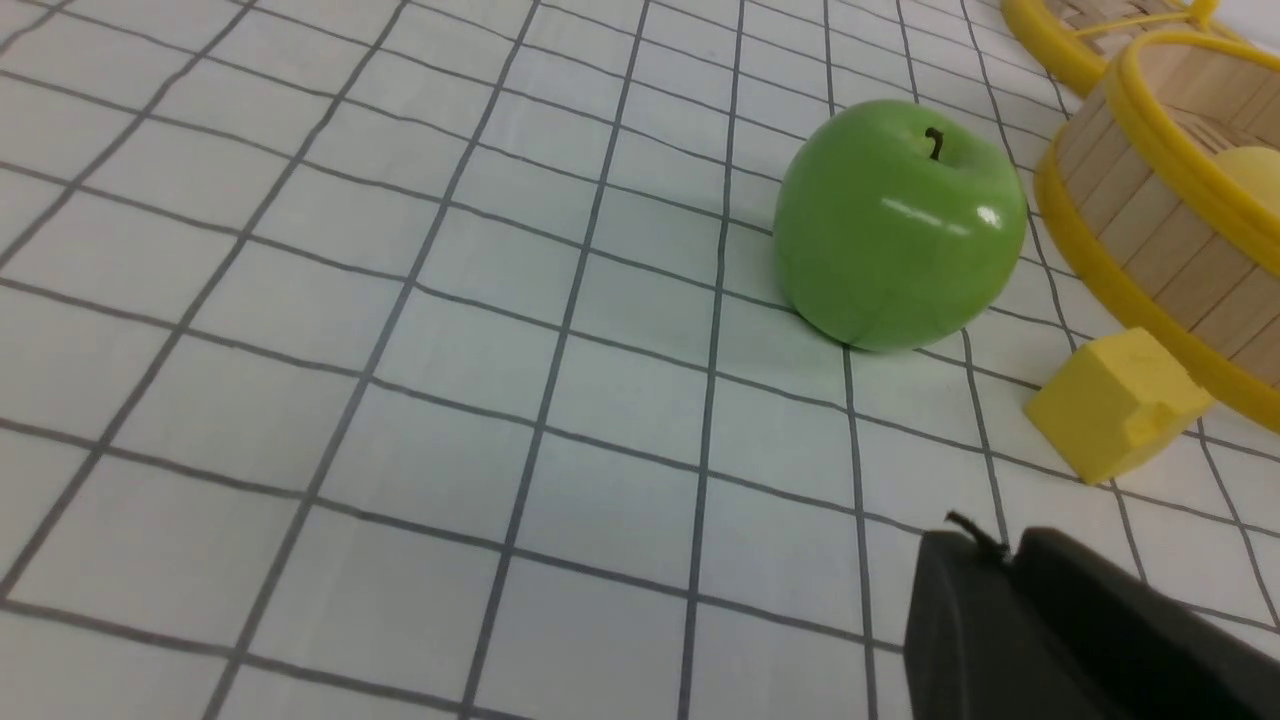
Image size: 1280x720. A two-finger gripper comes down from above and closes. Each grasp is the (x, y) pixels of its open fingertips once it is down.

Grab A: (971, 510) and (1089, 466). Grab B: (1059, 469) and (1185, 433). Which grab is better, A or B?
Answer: B

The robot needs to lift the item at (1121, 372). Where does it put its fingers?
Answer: [[1041, 337], [1178, 518]]

